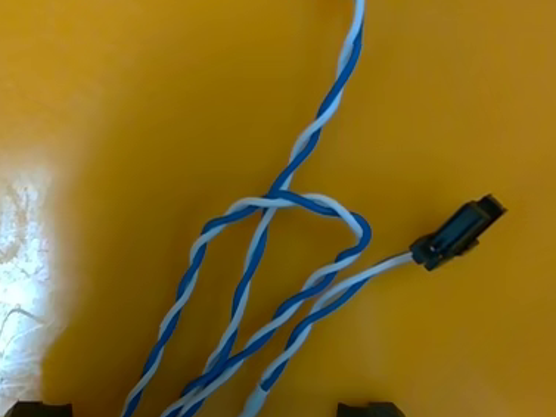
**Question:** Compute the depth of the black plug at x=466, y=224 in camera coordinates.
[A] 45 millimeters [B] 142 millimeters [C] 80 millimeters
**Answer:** [C]

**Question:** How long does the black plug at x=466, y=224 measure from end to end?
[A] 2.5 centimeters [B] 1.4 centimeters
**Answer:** [B]

